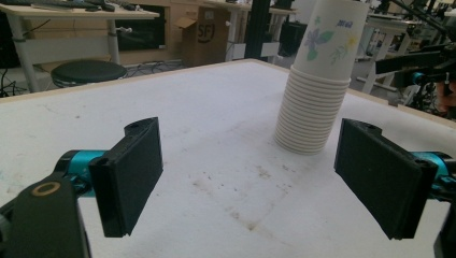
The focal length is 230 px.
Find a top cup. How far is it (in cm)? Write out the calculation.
Position in the image: (328, 48)
Edges: (306, 30), (357, 44)
Size in the image = √((357 − 306)² + (44 − 30)²) = 53 px
Actual size ≈ 5.5 cm
Depth = focal length × actual size / size in the image = 230 × 5.5 / 53 = 23.9 cm
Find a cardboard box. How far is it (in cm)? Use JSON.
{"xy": [204, 30], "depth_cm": 248.7}
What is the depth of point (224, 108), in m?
0.399
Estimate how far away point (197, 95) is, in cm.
43.4
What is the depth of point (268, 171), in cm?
26.5
